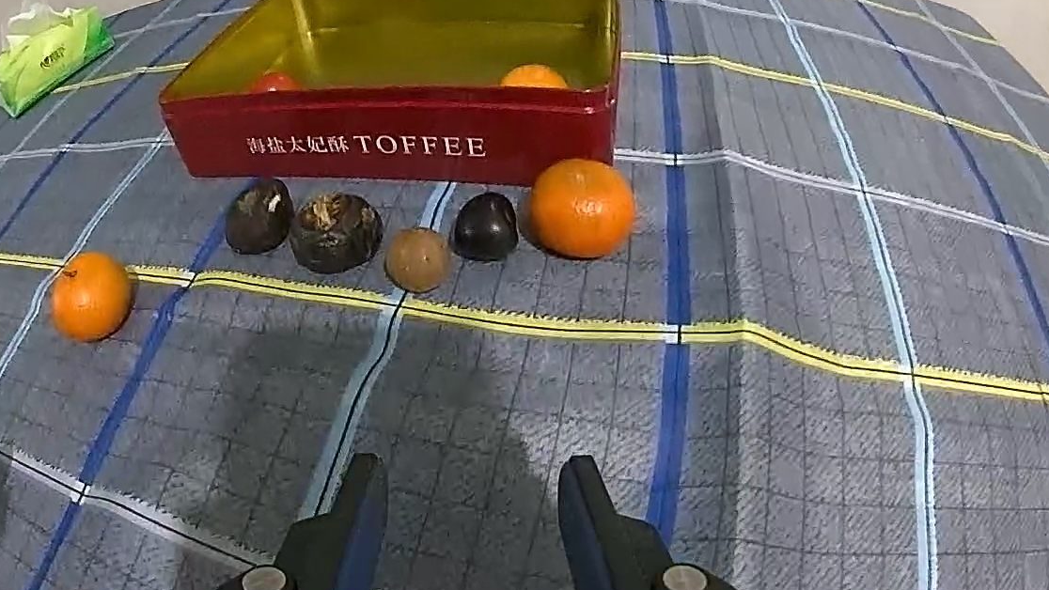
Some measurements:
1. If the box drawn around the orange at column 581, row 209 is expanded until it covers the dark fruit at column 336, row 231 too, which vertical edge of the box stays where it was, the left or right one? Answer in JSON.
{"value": "right"}
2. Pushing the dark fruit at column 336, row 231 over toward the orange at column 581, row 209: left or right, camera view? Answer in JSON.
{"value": "right"}
